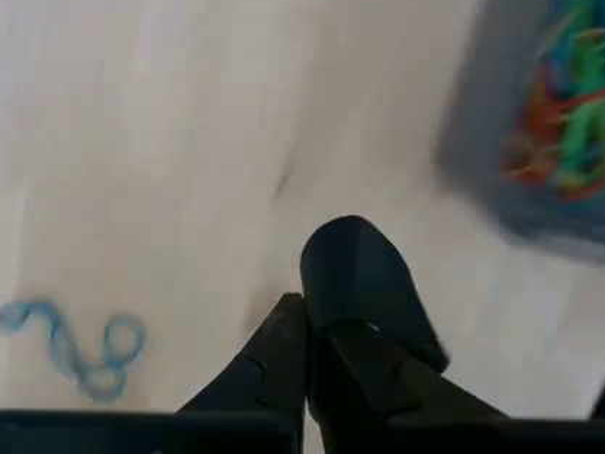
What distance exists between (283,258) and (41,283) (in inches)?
5.83

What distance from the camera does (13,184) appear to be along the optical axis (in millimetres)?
254

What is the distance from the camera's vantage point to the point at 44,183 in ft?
0.838

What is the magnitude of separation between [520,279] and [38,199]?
0.947ft

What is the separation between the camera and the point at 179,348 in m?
0.285

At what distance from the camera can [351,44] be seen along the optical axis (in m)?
0.255

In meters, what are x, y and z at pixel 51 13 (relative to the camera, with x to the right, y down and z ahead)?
(-0.134, -0.114, 0.236)

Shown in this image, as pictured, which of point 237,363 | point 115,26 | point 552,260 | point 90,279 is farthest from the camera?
point 552,260

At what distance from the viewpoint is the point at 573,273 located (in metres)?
0.298

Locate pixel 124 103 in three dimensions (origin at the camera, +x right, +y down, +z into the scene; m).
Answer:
(-0.099, -0.068, 0.250)

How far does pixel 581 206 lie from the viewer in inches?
11.07

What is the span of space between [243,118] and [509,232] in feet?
0.551

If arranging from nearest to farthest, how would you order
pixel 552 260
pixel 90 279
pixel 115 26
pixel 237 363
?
pixel 237 363, pixel 115 26, pixel 90 279, pixel 552 260

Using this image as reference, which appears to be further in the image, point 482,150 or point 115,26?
point 482,150

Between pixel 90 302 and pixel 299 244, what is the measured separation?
0.433 feet

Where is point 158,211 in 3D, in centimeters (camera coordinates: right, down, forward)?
(-8.4, -0.9, 26.5)

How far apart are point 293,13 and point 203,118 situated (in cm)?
7.2

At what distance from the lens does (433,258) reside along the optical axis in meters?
0.287

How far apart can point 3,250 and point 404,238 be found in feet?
0.781

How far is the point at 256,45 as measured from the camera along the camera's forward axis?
0.250m

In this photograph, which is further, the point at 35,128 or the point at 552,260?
the point at 552,260

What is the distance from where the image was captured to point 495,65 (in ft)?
0.869

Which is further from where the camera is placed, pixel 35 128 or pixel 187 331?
pixel 187 331
